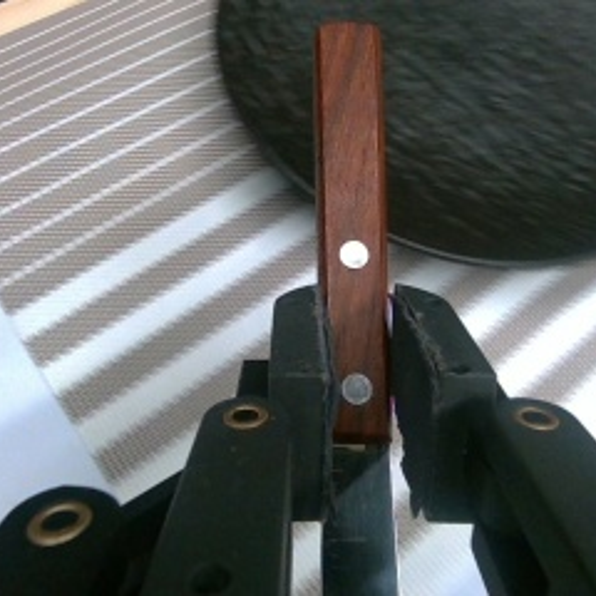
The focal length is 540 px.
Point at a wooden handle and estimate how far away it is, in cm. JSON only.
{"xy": [348, 93], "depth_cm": 10.2}
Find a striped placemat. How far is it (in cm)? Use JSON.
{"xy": [132, 224], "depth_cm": 19.7}
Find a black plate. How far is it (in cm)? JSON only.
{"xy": [550, 93], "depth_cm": 22.8}
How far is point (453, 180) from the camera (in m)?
0.203
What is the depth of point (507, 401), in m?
0.075
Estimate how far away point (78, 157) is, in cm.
20.6
